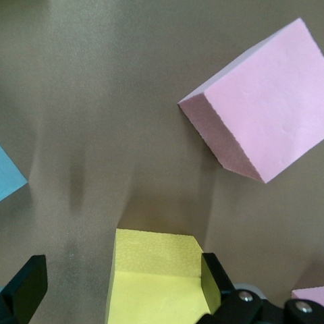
Operator: Can you tell me how I should move the hand, sideways, vertically and forward or back, to get to the pink block near [271, 108]? Answer in a sentence.
Robot: Your fingertips get to the pink block near [271, 108] if you move the hand 7.7 centimetres to the right, 9.1 centimetres up and 2.1 centimetres back.
Operator: I need the distance between the fingertips and the yellow block near [156, 276]. Answer in a sentence.
Robot: The yellow block near [156, 276] lies roughly 3.3 centimetres from the fingertips.
